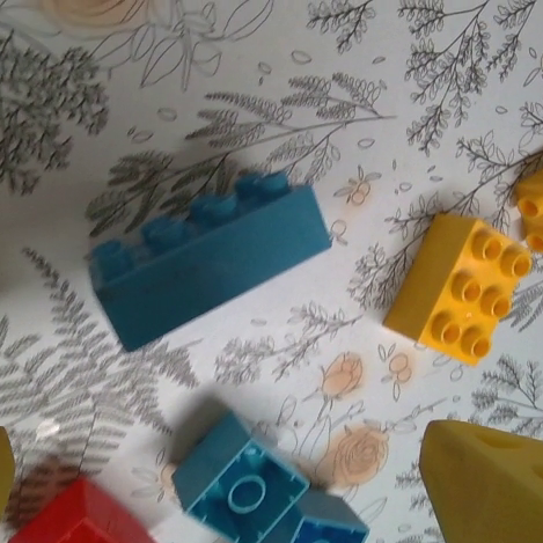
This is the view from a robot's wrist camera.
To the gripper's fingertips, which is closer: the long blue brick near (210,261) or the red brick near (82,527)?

The long blue brick

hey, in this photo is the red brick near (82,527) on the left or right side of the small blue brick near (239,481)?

Left

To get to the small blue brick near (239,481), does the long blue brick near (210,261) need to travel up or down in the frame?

Down

